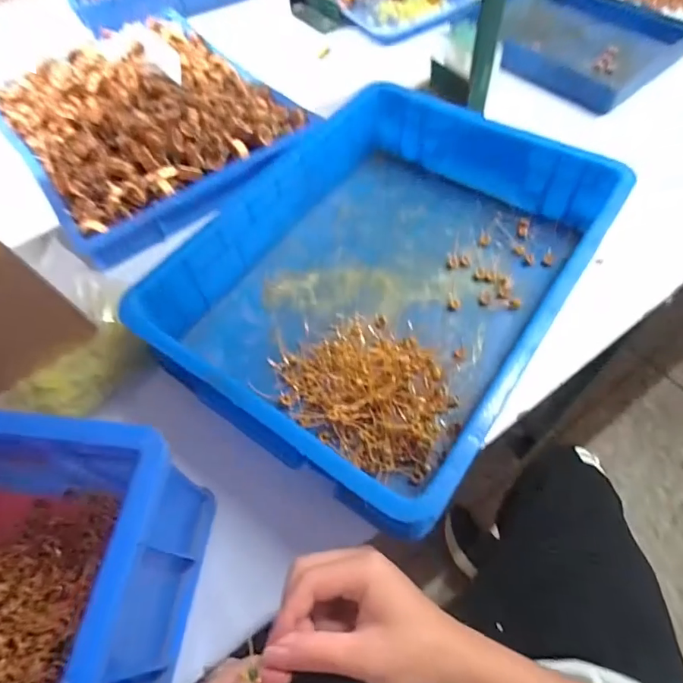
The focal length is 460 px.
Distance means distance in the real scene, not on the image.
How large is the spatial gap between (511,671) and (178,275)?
0.409 metres

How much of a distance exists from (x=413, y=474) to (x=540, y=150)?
36.7cm

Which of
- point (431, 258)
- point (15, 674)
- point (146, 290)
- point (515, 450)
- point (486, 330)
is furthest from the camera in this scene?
point (515, 450)

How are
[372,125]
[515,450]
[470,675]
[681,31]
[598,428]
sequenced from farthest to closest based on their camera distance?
1. [598,428]
2. [515,450]
3. [681,31]
4. [372,125]
5. [470,675]

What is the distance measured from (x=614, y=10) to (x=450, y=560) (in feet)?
3.400

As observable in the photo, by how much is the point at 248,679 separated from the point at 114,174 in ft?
1.750

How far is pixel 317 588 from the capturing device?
0.290 m

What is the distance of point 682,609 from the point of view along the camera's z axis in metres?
0.924

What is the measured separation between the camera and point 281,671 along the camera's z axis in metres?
0.267

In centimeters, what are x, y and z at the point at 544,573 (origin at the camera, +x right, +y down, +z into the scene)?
(25.9, 29.5, 57.9)

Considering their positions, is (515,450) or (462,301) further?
(515,450)

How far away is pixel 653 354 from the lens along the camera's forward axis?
118.2 cm

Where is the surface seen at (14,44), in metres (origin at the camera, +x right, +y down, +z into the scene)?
(-0.624, -0.568, 0.909)

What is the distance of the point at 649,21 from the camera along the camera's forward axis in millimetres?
716

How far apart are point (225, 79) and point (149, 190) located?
0.232 meters

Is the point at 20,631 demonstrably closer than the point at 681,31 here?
Yes

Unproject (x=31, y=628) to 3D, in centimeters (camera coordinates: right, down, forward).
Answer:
(-22.2, 20.6, 33.3)

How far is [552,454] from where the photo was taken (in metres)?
0.648

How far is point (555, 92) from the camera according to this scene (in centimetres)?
67.5

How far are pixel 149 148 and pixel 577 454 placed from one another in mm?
682

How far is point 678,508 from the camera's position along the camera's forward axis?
3.272ft

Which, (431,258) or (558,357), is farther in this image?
(431,258)

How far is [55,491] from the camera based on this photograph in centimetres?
40.3
